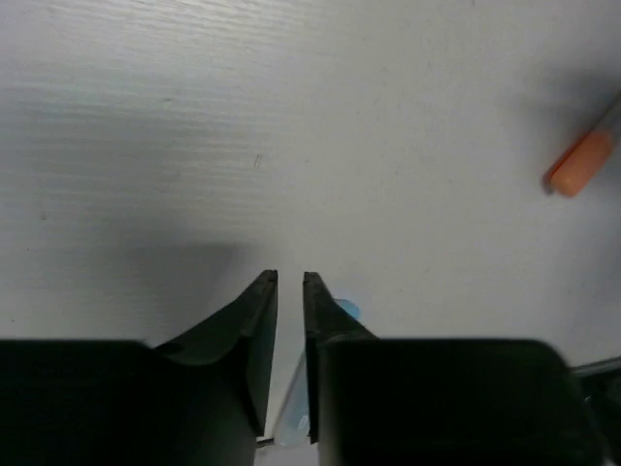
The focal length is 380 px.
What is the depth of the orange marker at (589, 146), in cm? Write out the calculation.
Physical size ~ 2.4 cm
Edges: (579, 137), (605, 162)
Size in the image = sqrt((605 - 579)**2 + (162 - 137)**2) = 36 px
Depth = focal length * physical size / size in the image = 380 * 2.4 / 36 = 25.3 cm
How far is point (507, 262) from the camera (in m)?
0.291
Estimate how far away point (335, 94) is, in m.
0.189
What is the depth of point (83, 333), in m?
0.191
